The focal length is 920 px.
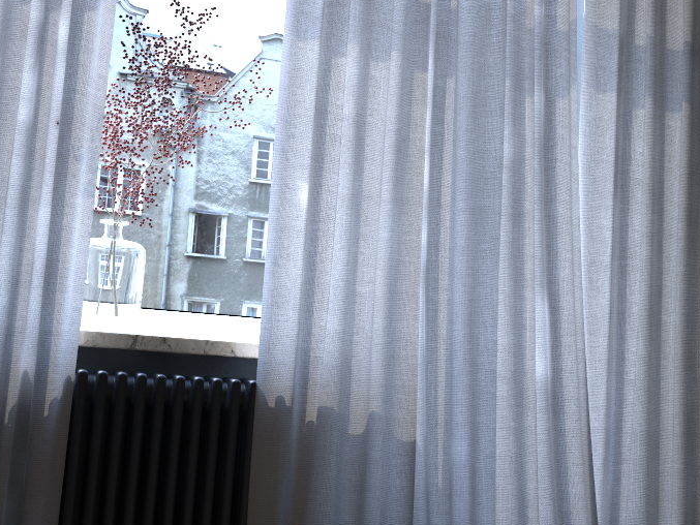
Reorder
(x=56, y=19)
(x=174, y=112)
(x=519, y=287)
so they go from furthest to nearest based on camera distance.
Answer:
(x=174, y=112), (x=519, y=287), (x=56, y=19)

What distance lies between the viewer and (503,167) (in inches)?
98.3

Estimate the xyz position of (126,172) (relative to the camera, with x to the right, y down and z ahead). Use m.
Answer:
(-0.57, -0.23, 2.33)

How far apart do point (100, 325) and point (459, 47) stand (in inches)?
47.5

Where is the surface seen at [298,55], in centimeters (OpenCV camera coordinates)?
(-13, -53, 233)

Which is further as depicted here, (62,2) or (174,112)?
(174,112)

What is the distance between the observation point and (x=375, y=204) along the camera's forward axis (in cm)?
235

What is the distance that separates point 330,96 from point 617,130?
34.5 inches

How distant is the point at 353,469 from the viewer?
2.26 m

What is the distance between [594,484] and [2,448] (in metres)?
1.52

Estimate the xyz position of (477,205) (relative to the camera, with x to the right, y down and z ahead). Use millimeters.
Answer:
(337, -153, 2447)

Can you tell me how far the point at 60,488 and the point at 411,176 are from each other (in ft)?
3.75

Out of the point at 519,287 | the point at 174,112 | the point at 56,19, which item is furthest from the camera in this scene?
the point at 174,112

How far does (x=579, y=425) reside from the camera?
97.1 inches

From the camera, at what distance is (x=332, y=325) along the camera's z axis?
233 cm

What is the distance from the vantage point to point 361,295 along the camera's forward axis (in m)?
2.31

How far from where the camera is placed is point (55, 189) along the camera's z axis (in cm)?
207

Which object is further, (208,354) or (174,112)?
(174,112)

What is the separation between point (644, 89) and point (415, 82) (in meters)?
0.72

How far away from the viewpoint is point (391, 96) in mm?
2429

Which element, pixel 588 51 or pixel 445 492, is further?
pixel 588 51

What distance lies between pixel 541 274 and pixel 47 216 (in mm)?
1299

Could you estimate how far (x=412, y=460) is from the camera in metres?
2.31
